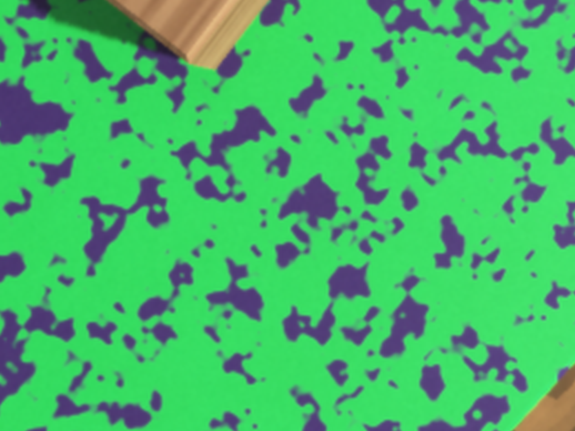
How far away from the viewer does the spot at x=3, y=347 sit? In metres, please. 0.301m.
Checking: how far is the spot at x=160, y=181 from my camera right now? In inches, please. 11.5in.
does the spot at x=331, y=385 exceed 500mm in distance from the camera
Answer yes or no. No.
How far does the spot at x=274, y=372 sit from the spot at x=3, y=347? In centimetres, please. 7.3cm.
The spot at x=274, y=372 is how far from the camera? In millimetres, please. 294mm.
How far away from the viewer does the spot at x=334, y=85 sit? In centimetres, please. 28.4cm.
